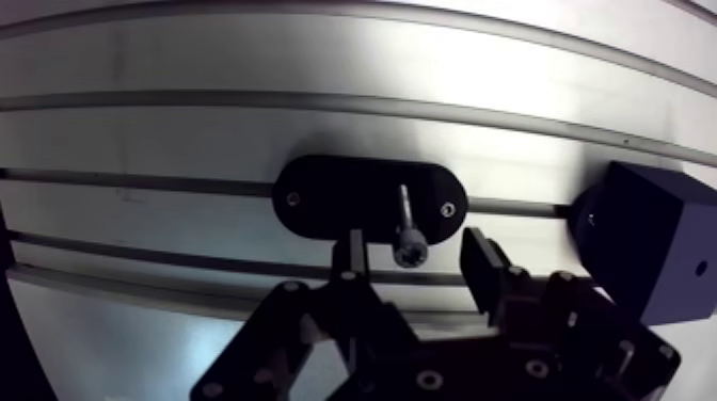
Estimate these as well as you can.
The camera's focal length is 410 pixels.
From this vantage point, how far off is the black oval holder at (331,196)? 20.8 cm
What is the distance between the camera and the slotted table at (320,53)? 19.5 cm
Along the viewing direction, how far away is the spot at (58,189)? 22.3 cm
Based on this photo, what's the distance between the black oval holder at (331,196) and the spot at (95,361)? 23.4 cm
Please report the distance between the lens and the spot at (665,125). 20.0 cm
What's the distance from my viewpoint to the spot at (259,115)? 20.7 cm
